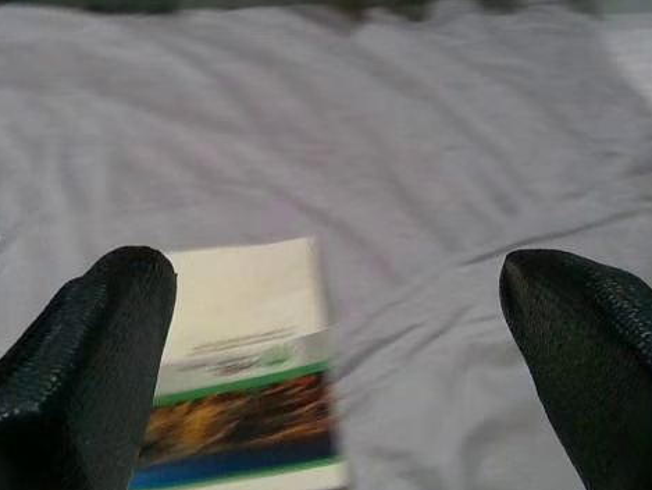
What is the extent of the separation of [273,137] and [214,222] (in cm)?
18.1

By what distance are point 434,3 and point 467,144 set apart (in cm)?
48.8

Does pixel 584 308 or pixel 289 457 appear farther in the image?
pixel 289 457

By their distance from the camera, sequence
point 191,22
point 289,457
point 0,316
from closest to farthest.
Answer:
point 289,457
point 0,316
point 191,22

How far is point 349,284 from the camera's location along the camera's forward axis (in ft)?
1.656

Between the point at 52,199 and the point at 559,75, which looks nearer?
the point at 52,199

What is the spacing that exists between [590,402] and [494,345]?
1.063 ft

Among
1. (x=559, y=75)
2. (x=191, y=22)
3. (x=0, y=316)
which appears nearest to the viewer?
(x=0, y=316)

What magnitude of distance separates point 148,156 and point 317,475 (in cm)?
47.7

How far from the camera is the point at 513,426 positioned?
356 millimetres

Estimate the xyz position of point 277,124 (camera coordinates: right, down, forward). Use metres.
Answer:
(-0.065, -0.160, 0.744)

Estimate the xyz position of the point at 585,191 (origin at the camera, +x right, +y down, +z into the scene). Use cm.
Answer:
(24.9, -5.2, 54.8)

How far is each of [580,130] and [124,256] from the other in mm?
711

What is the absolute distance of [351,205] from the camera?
59.8 cm

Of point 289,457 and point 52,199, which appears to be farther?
point 52,199

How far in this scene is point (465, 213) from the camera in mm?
577

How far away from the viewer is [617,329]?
0.237ft

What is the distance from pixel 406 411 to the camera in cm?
36.4

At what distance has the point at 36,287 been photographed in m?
0.510

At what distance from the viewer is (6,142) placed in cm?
71.4

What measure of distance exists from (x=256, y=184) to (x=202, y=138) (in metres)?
0.135

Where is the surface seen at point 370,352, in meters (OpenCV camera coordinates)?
(0.032, 0.078, 0.416)

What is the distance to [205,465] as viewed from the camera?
36.0 centimetres
